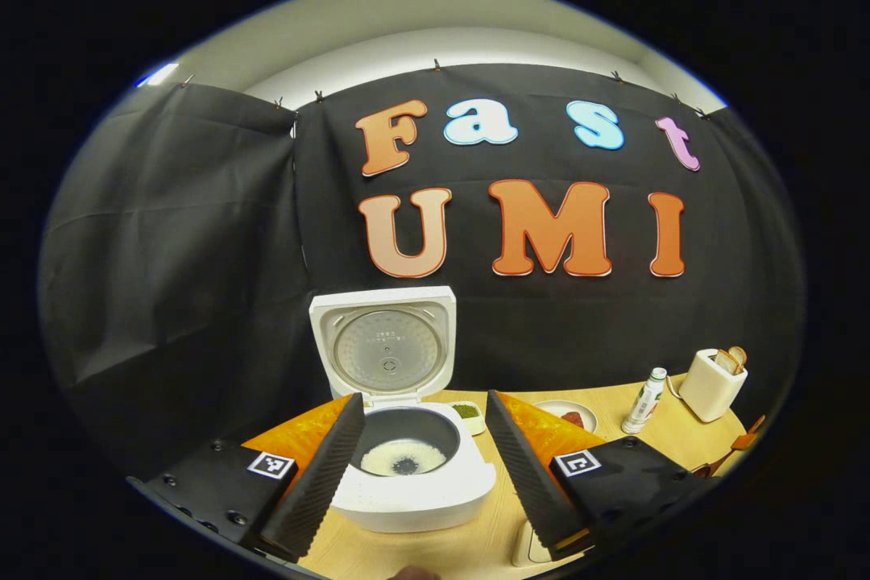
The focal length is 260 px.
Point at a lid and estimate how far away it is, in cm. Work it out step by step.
Location: (383, 329)
Edge pixels: (318, 351), (454, 341)
Span in the image = sqrt((454 - 318)^2 + (351 - 341)^2) = 136 px
Physical span: about 23.9 cm
Distance from the camera = focal length * physical span / span in the image = 260 * 23.9 / 136 = 45.7 cm
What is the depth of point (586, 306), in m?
0.61
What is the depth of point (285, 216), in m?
0.86
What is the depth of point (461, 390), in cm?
82.3
